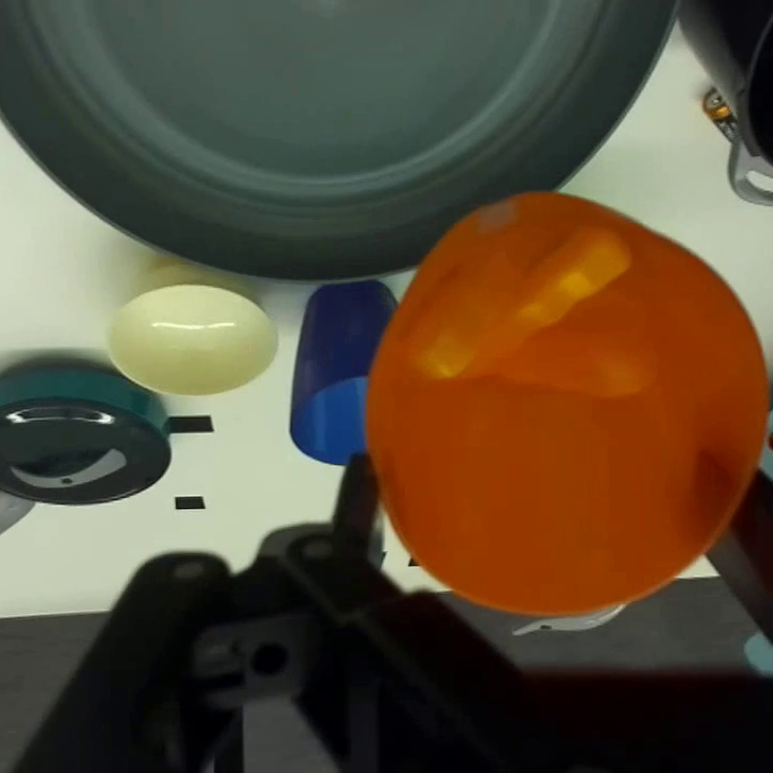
In reality, the orange cup at pixel (x=558, y=463) is 0.07 m wide.
From the lens, the orange cup at pixel (x=558, y=463) is about 0.16 m away.
